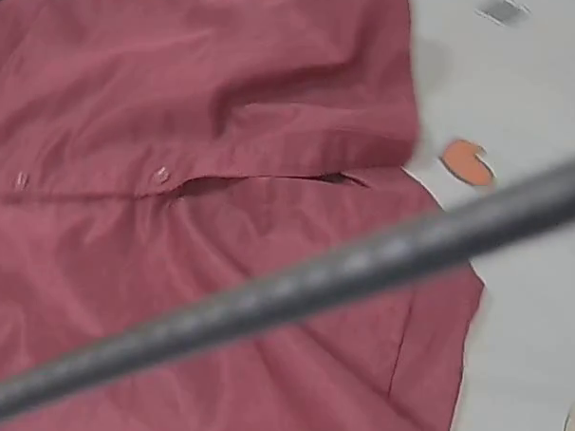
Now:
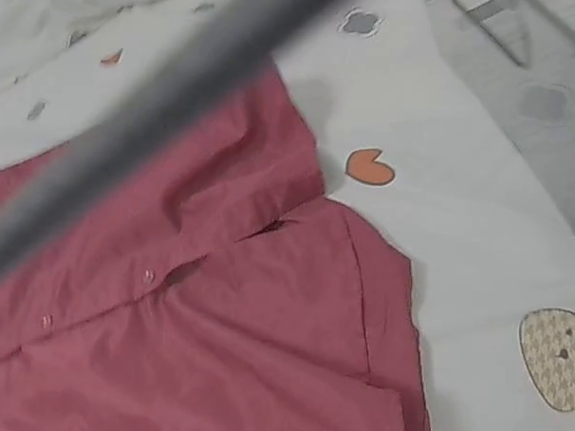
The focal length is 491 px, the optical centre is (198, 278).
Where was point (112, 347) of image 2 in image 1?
[87, 242]
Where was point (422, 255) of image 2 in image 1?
[493, 284]
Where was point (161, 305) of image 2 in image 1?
[165, 214]
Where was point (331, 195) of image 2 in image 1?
[414, 172]
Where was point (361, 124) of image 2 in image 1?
[471, 113]
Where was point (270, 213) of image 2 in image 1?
[337, 161]
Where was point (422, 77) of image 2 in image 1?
[551, 94]
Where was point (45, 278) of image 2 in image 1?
[38, 131]
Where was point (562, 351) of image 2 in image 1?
out of view
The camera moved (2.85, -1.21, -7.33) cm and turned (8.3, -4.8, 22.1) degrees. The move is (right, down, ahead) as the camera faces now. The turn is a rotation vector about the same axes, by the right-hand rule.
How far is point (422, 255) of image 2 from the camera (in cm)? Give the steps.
Same point in image 1: (493, 284)
Lens distortion: too large to triangulate
Depth ≈ 29.9 cm
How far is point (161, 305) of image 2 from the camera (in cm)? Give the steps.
Same point in image 1: (165, 214)
Lens distortion: small
Corrected for the turn = (165, 214) rotated by (-8.3, 4.8, -22.1) degrees = (197, 293)
Shift in x = 197 - 161 = 36 px
Pixels from centre = 197 - 198 = -1 px
Depth = (focal length * move right - pixels from centre * move ahead) / shift = (491 * 2.85 - (-1) * (-7.33)) / 36 = (1399.35 - 7.33) / 36 = 1392.02 / 36 = 38.7 cm
